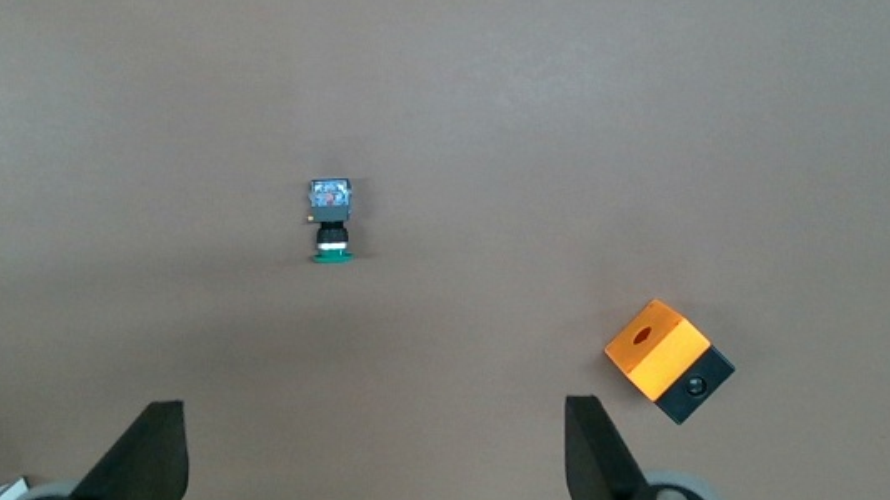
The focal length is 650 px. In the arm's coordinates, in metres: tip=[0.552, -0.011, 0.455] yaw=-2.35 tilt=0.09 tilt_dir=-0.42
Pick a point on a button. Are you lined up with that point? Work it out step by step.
Button: at (329, 222)
Where the gripper would land: (418, 221)
Offset right in the image ≈ -0.082 m
Offset up in the image ≈ 0.003 m
Image right, in the arm's axes = (cos(yaw), sin(yaw)) = (cos(-2.35), sin(-2.35)) = (-0.703, -0.711)
Image up, in the arm's axes = (-sin(yaw), cos(yaw)) = (0.711, -0.703)
Move = offset right × image right + offset up × image up = -0.082 × (-0.703, -0.711) + 0.003 × (0.711, -0.703) = (0.060, 0.056) m
Goal = tip + move = (0.552, -0.011) + (0.060, 0.056) = (0.612, 0.045) m
Length of the move = √(0.060² + 0.056²) = 0.082 m
Lined up (within 0.02 m)? 0.082 ≥ 0.02, so no
